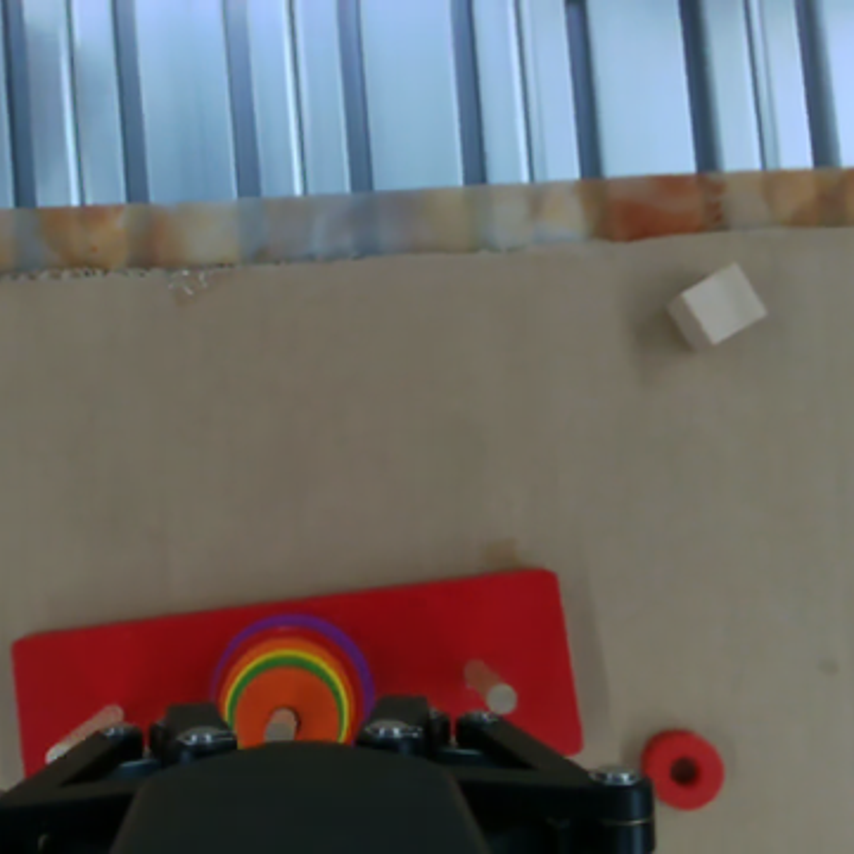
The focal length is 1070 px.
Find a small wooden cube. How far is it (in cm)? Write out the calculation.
Position in the image: (717, 307)
Edges: (700, 282), (732, 335)
Size in pixels = sqrt((732 - 700)^2 + (335 - 282)^2) = 62 px
Physical size: about 2.0 cm
Distance = focal length * physical size / size in pixels = 1070 * 2.0 / 62 = 34.5 cm
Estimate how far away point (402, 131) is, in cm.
38.2
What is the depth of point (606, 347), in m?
0.36
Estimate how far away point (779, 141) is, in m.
0.38
